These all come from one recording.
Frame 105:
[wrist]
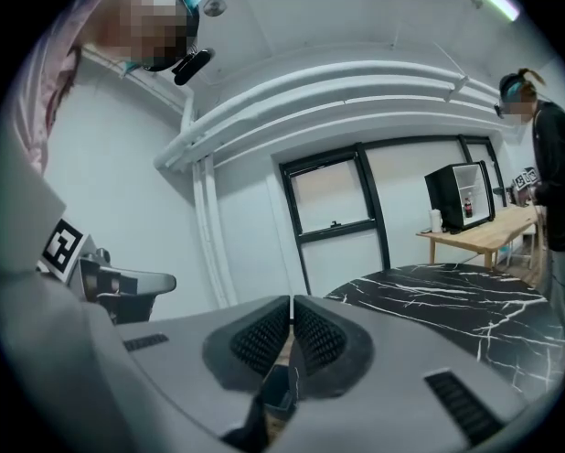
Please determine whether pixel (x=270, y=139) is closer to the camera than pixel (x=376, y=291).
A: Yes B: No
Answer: B
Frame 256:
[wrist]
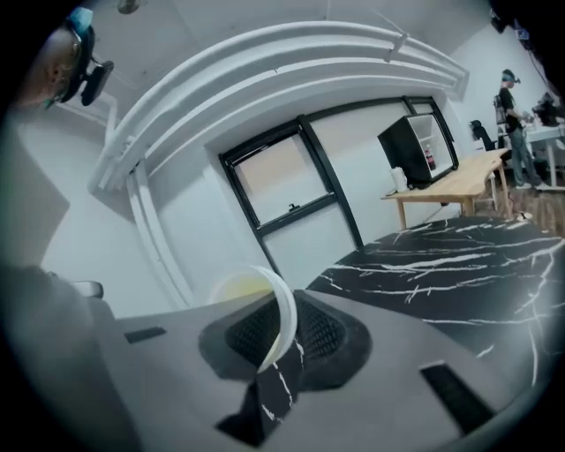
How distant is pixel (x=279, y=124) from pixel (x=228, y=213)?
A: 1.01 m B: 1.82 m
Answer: A
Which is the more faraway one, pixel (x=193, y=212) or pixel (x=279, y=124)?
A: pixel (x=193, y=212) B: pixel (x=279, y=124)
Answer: B
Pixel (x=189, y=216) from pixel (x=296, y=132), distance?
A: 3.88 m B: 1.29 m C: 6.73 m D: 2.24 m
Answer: B
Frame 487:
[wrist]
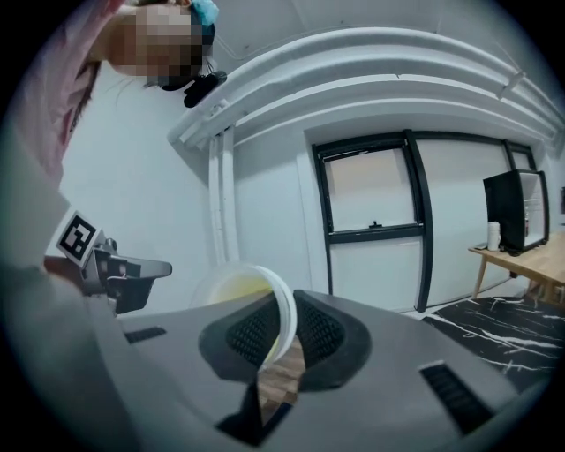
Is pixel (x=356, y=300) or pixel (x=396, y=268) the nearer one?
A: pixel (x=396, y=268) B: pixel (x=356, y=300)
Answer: A
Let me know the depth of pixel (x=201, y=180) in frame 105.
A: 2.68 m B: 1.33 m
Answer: B
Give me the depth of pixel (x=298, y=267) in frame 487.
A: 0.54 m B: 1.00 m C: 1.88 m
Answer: B
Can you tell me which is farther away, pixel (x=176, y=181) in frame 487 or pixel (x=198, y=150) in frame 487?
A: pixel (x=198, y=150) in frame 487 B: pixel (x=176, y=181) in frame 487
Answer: A
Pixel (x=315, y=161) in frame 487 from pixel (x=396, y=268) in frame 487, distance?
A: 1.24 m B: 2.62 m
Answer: A
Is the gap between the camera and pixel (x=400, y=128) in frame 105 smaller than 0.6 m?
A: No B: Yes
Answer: A
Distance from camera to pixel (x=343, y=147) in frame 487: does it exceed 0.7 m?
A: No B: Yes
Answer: B
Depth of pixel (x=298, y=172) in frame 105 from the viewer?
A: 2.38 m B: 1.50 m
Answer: B
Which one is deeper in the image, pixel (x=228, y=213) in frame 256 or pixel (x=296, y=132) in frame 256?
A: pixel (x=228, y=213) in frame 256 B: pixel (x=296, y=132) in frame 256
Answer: B
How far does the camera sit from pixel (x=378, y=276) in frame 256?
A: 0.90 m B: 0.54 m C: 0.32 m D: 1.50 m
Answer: C
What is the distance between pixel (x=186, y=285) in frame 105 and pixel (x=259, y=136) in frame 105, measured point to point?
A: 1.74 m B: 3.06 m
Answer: A
